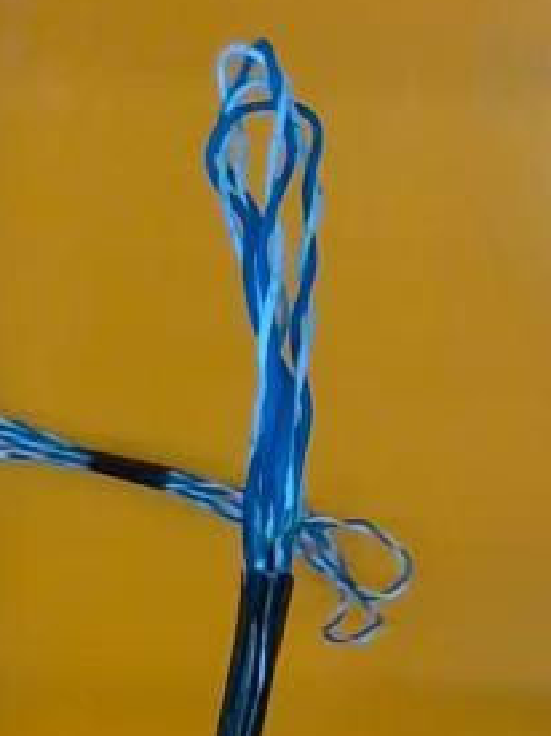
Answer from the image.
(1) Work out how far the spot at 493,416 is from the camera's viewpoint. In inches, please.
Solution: 10.4 in
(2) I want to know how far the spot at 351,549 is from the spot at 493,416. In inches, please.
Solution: 1.9 in
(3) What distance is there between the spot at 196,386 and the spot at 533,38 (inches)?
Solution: 4.4 in
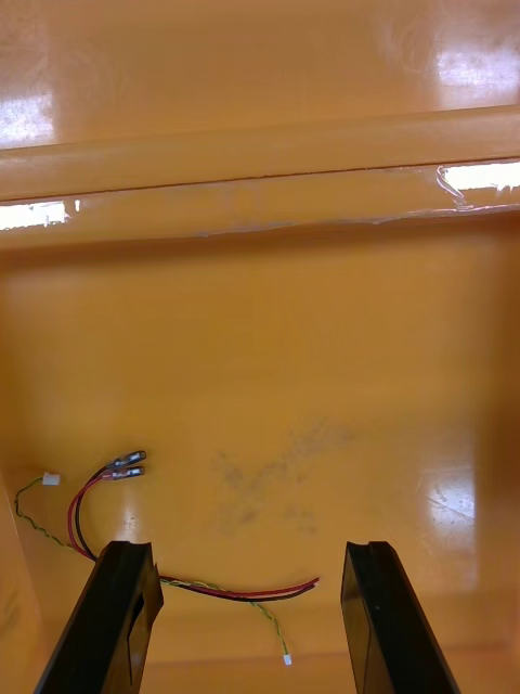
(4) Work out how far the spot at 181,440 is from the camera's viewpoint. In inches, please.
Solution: 9.4 in
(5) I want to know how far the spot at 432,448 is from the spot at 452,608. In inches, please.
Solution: 4.6 in
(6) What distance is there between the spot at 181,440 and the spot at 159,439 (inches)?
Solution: 0.5 in
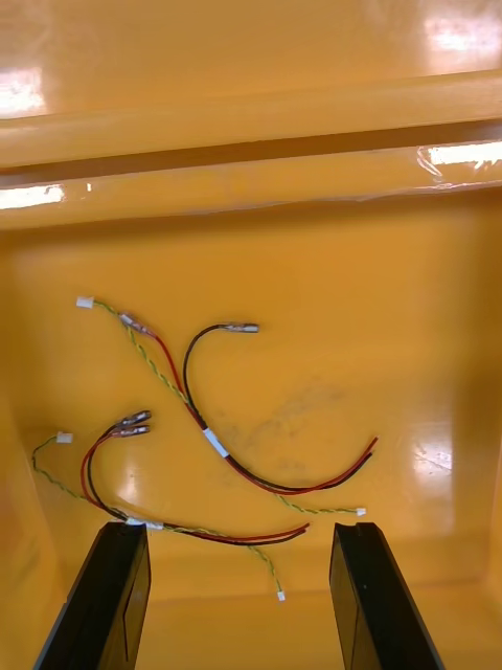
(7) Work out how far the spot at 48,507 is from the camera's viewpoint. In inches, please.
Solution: 10.6 in
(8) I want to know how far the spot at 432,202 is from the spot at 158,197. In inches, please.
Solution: 5.7 in
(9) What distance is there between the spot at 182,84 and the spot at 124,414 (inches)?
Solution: 7.1 in
